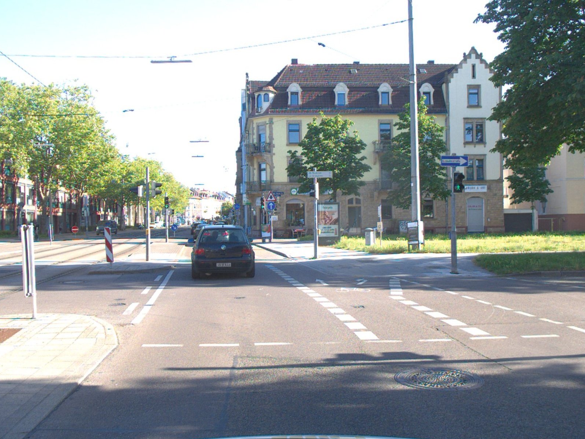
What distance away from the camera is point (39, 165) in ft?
221

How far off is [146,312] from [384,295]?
4.77 meters

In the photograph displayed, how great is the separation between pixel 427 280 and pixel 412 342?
7.88 meters

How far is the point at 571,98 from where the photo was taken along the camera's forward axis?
1660cm

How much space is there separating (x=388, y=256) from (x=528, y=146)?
6.54 meters

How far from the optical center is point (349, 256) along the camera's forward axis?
2445 cm

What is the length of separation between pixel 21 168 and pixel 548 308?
197 feet

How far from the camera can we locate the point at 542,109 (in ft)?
62.6

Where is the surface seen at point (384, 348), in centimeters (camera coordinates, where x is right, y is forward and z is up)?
(110, 707, -147)

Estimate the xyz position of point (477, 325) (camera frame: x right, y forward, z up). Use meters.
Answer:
(2.67, 8.56, -1.46)

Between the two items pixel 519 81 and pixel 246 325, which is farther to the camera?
pixel 519 81

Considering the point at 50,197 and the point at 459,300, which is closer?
the point at 459,300

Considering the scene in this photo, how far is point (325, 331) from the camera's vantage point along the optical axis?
8232 mm

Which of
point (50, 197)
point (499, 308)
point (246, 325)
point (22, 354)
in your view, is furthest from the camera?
point (50, 197)

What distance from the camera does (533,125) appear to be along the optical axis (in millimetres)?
19753

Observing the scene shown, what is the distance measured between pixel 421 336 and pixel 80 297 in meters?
7.33

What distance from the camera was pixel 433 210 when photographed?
191ft

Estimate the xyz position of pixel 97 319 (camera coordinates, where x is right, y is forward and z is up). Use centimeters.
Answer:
(-290, 876, -142)

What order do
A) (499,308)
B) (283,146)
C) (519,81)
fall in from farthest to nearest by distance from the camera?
1. (283,146)
2. (519,81)
3. (499,308)

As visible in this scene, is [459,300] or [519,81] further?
[519,81]

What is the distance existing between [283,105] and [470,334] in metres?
51.1

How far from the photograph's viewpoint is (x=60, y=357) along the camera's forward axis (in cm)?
647

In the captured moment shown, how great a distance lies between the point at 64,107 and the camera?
217ft
